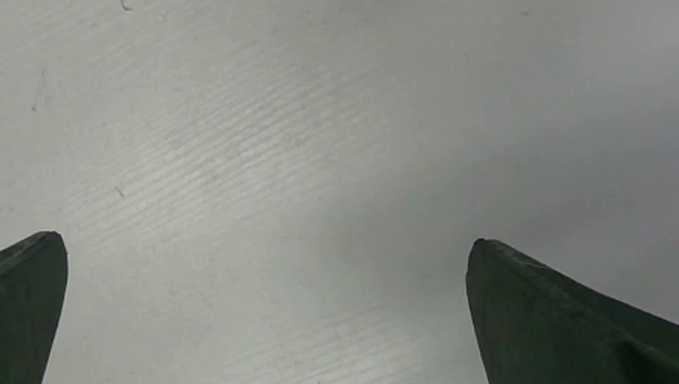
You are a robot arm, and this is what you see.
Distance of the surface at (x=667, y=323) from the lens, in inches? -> 4.0in
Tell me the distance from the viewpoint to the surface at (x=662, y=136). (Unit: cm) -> 27.4cm
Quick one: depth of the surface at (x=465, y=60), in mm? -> 280mm
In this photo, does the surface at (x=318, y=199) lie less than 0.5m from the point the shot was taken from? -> yes
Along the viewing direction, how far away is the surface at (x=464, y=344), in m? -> 0.284m
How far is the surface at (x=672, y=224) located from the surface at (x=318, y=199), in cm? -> 14.1cm
